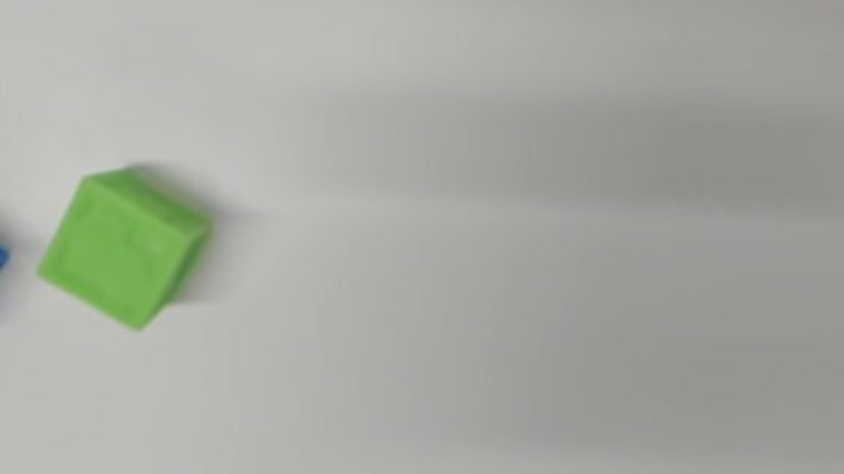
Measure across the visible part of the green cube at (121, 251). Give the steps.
True size ≈ 6.8 cm
Opposite edges: (92, 304), (156, 190)
Size in pixels = √((156 - 92)² + (304 - 190)²) = 131 px
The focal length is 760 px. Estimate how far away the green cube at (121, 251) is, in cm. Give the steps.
Depth = focal length · true size / size in pixels = 760 · 6.8 / 131 = 39.5 cm
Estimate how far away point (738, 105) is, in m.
0.392
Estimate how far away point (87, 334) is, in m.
0.424
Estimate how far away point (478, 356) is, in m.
0.428
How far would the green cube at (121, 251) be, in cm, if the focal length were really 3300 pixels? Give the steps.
Depth = focal length · true size / size in pixels = 3300 · 6.8 / 131 = 171.3 cm
